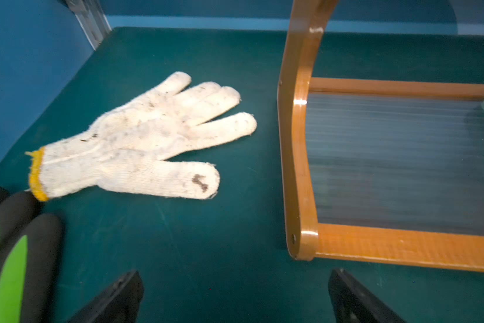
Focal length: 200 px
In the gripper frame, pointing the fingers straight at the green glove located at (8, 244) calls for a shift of 15.9 cm left and 2.1 cm down.
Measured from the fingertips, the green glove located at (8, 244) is 16.4 cm away.
